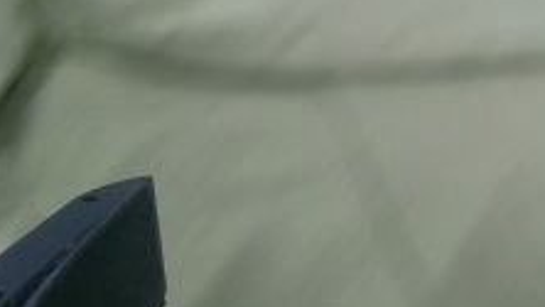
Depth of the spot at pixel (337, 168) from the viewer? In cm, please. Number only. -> 14.0
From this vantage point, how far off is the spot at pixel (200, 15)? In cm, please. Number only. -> 16.9
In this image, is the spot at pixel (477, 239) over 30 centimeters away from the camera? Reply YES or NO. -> NO
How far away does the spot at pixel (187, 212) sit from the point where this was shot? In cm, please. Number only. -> 13.7
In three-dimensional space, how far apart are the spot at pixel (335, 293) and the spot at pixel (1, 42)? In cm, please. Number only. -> 12.2
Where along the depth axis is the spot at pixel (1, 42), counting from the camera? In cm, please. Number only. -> 16.8
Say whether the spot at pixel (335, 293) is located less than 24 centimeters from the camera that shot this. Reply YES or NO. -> YES
